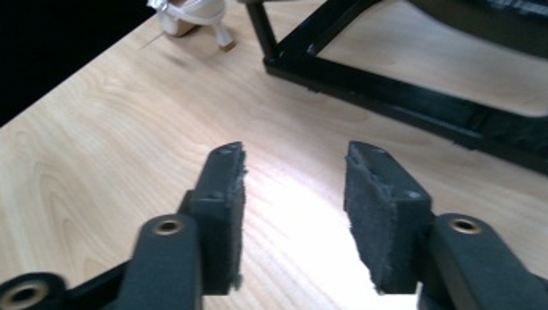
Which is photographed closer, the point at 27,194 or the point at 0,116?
the point at 27,194

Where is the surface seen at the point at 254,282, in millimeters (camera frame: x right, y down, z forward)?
(-12, 78, 211)

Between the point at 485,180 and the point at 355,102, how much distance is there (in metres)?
0.11

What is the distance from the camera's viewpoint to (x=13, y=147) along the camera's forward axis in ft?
1.37

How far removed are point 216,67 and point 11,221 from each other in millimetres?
253

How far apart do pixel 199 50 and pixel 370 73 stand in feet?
0.75

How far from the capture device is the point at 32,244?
0.30 meters

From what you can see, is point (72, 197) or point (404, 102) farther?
point (72, 197)

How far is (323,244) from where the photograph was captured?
0.21 metres

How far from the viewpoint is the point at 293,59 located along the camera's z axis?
12.64 inches

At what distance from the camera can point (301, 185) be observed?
0.24 metres

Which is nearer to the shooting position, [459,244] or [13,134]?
[459,244]

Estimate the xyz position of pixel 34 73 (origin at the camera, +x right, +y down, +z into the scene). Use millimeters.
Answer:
(-459, -155, 647)

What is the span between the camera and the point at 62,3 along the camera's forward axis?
67.0cm

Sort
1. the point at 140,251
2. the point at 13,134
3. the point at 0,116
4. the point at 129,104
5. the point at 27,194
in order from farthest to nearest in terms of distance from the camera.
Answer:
the point at 0,116 > the point at 13,134 > the point at 129,104 > the point at 27,194 > the point at 140,251

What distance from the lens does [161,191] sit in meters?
0.29

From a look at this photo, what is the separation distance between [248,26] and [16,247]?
1.080 ft

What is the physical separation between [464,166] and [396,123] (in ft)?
0.18

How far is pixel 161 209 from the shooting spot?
0.27 m

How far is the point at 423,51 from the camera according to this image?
29.1cm

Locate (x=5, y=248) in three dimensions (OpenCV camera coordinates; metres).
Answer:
(-0.241, 0.084, 0.304)

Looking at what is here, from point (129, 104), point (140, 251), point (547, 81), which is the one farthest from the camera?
point (129, 104)

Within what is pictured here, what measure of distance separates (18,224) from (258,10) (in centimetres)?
29.8
